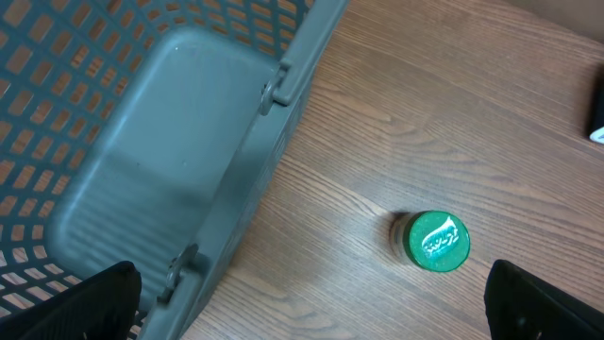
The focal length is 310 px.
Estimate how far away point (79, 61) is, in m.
0.345
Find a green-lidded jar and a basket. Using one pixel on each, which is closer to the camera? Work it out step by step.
Green-lidded jar: pixel (428, 234), depth ≈ 32.6 cm
Basket: pixel (156, 88), depth ≈ 44.3 cm
Compare the depths: 32.6 < 44.3
Answer: green-lidded jar
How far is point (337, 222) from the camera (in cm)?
41.4
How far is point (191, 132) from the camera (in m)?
0.431
